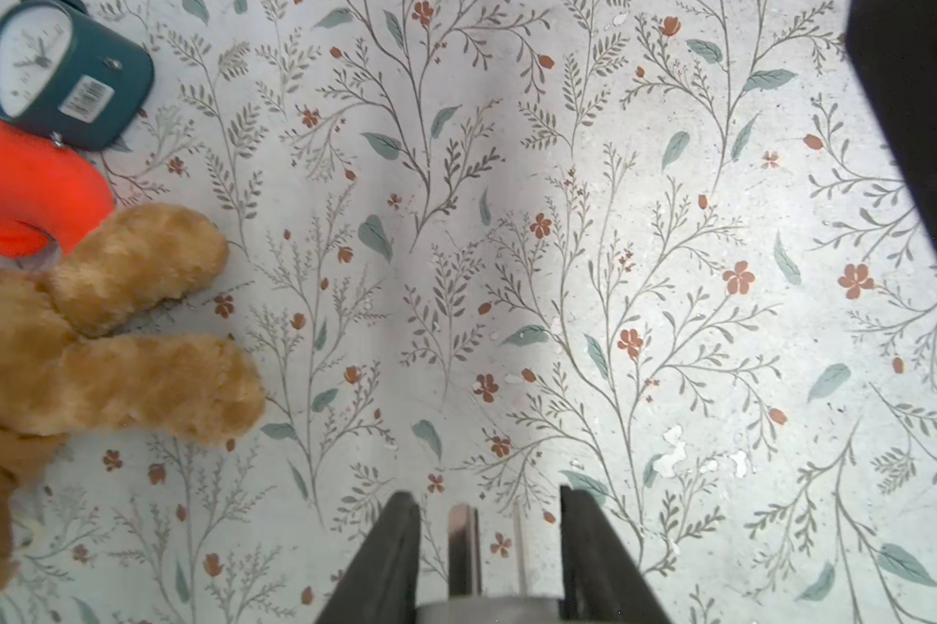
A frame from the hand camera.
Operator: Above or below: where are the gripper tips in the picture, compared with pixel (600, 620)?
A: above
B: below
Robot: A
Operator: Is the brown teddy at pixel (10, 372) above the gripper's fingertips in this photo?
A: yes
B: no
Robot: A
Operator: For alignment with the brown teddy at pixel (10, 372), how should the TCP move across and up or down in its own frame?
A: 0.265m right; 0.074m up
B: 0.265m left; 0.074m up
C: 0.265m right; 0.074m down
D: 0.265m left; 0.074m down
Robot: D
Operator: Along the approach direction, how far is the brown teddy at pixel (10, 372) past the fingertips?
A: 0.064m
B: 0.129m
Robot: B
